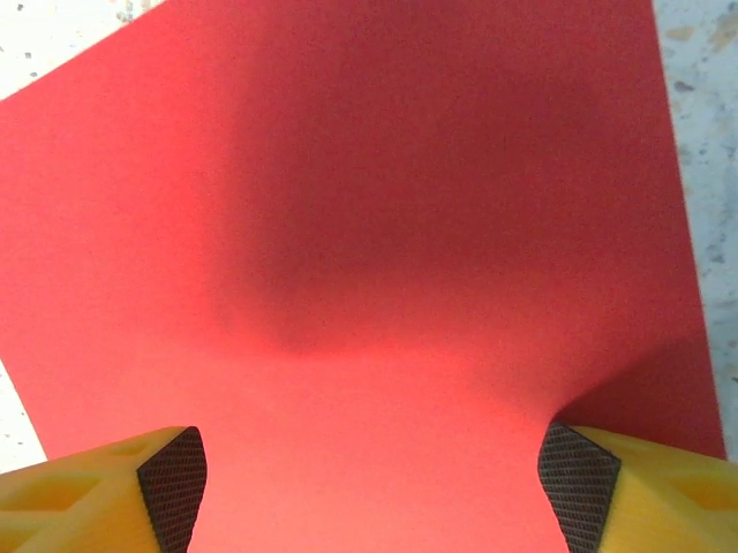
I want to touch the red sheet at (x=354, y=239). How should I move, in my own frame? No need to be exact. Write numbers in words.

Left: five millimetres, up: thirty-eight millimetres, forward: twenty millimetres

